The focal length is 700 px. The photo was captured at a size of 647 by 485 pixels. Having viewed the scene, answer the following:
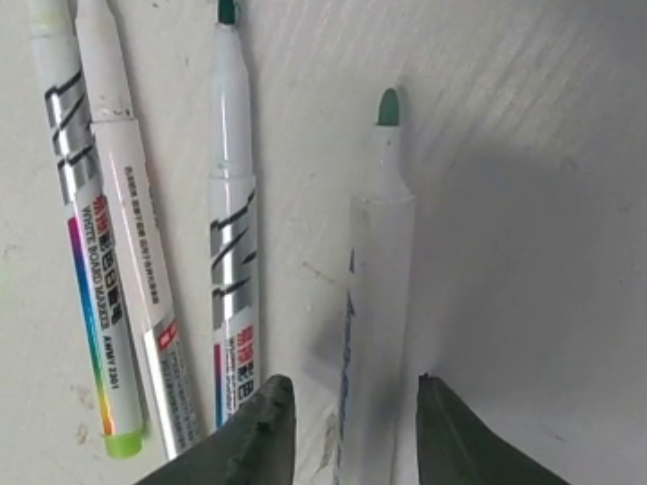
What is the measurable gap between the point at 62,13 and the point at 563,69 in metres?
0.103

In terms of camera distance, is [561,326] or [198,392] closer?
[561,326]

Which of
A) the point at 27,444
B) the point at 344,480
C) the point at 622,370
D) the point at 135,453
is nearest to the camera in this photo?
the point at 622,370

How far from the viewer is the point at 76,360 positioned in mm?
183

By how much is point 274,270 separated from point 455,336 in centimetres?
4.2

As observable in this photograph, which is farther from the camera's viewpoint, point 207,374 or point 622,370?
point 207,374

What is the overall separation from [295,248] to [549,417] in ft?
0.210

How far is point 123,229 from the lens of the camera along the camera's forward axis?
15.6 cm

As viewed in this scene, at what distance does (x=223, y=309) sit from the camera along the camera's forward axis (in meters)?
0.153

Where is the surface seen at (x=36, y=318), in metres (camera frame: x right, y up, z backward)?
(-0.074, -0.020, -0.184)

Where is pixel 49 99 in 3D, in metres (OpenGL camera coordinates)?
(-0.058, 0.030, -0.155)

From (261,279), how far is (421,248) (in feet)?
0.123

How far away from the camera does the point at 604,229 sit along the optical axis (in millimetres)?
127

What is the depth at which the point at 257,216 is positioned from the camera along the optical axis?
153mm

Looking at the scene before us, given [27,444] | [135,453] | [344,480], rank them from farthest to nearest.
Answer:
[27,444], [135,453], [344,480]

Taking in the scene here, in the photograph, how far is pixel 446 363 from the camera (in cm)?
14.5

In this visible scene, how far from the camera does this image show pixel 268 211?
152mm

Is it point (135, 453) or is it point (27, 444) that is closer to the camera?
point (135, 453)

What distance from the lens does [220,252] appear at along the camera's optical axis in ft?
0.490

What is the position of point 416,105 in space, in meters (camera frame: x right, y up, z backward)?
(0.018, 0.026, -0.135)

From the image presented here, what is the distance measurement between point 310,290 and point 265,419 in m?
0.045

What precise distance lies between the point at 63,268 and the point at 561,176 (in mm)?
120

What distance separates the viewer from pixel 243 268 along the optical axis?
150 millimetres
